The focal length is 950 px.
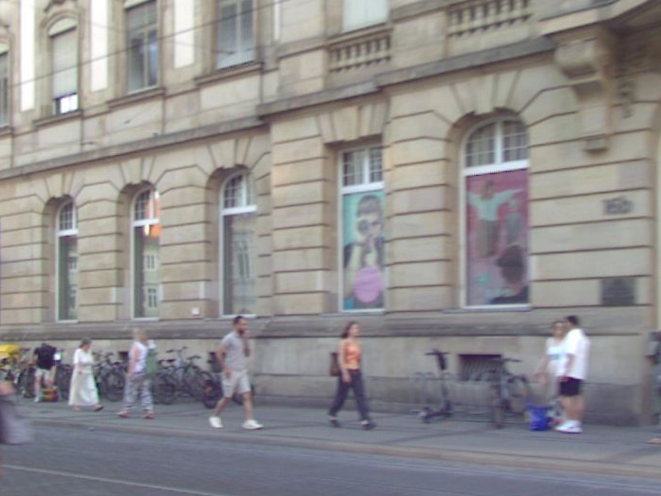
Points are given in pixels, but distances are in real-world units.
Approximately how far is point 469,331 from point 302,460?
21.2 ft

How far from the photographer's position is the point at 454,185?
713 inches

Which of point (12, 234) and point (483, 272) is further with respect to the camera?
point (12, 234)

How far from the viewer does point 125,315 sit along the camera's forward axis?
2507 cm

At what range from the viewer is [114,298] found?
2498cm

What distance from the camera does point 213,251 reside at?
76.1 ft

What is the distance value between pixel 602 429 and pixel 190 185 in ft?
40.7

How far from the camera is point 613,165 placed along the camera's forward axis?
16047mm

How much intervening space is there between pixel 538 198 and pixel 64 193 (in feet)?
48.7

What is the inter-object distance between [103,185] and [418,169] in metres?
10.7

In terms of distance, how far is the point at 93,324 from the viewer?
83.5 ft

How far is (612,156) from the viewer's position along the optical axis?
16.0 meters

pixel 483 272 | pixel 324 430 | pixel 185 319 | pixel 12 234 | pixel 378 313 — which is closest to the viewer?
pixel 324 430

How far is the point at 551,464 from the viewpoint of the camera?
10.5 meters

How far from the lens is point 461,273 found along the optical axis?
1804cm

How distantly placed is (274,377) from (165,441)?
639 centimetres

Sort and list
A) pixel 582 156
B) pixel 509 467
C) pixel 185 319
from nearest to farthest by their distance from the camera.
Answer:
pixel 509 467 → pixel 582 156 → pixel 185 319

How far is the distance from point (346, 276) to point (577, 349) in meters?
7.01

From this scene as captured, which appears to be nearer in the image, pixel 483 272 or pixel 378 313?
pixel 483 272

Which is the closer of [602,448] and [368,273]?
[602,448]

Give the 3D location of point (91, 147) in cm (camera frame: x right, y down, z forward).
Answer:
(-653, -263, 2576)

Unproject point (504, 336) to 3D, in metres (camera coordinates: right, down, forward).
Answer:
(3.02, 1.52, 16.68)

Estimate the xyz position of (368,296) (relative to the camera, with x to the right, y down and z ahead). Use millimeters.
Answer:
(782, 995, 19783)
